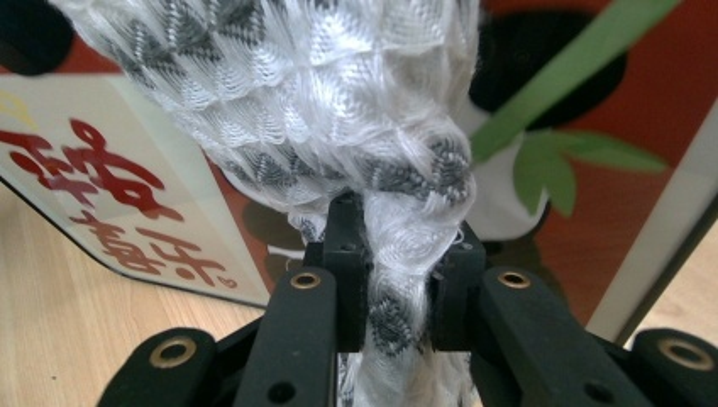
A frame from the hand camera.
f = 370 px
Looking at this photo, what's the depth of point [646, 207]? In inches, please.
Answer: 3.6 in
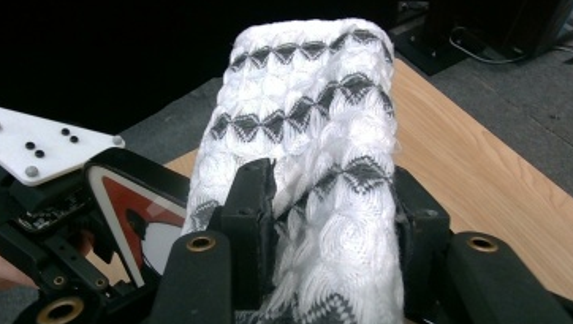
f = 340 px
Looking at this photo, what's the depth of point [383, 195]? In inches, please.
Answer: 3.1 in
